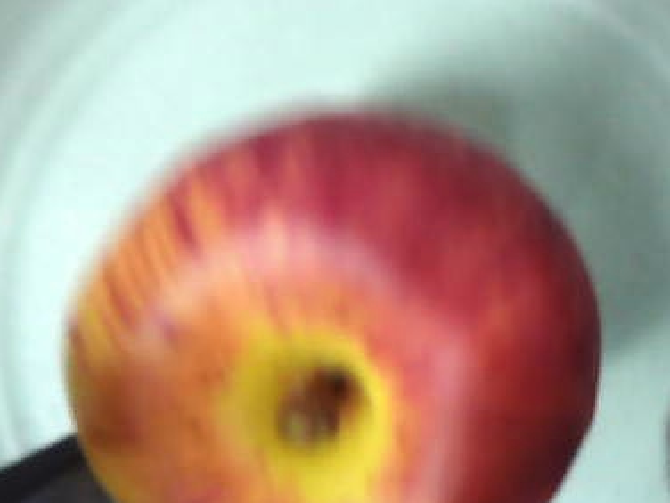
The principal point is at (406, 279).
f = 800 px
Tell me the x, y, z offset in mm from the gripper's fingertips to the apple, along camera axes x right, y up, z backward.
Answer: (-8, 19, 42)
